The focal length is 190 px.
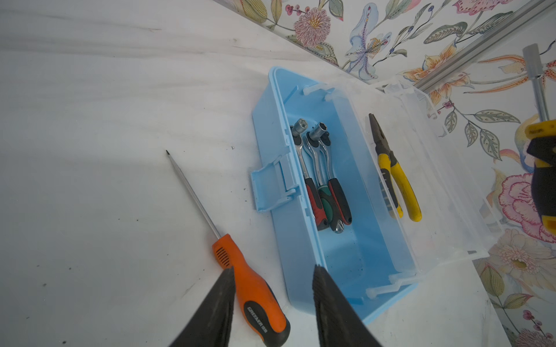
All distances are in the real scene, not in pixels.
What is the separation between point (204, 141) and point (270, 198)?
0.328ft

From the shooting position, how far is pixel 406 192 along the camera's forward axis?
26.2cm

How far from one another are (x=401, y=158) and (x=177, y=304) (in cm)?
32.6

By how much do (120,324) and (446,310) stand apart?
19.37 inches

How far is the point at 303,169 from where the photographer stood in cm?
28.0

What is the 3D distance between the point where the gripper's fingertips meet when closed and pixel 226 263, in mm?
99

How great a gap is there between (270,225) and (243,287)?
0.241ft

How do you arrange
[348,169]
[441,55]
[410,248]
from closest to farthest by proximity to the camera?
1. [410,248]
2. [348,169]
3. [441,55]

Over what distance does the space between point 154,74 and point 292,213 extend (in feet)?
0.725

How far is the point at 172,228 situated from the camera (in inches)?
7.09

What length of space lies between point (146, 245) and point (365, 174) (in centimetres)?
25.1

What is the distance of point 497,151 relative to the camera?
52.5 centimetres

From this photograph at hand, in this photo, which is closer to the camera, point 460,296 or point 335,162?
point 335,162

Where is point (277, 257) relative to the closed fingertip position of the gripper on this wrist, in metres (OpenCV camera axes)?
(0.004, 0.044, 0.128)

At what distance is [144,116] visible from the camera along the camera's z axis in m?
0.207

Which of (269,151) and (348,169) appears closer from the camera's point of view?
(269,151)

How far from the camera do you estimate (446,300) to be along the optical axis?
366 millimetres

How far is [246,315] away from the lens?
0.555 ft

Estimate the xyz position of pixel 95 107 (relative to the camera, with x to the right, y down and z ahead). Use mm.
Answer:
(-172, -55, 186)

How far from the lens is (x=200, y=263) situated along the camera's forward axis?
181mm

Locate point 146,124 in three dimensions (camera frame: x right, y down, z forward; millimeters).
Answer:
(-136, -44, 204)

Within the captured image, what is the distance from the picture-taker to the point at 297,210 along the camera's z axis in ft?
0.621

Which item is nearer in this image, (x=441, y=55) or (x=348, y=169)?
(x=348, y=169)

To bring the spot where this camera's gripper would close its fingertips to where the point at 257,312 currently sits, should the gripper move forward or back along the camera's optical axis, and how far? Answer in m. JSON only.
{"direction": "forward", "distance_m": 0.072}

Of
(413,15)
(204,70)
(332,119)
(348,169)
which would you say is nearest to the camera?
(204,70)

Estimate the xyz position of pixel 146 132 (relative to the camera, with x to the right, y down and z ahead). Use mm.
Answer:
(-133, -35, 201)

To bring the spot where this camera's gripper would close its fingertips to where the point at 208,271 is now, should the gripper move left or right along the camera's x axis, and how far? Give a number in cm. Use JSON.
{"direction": "left", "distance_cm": 6.1}
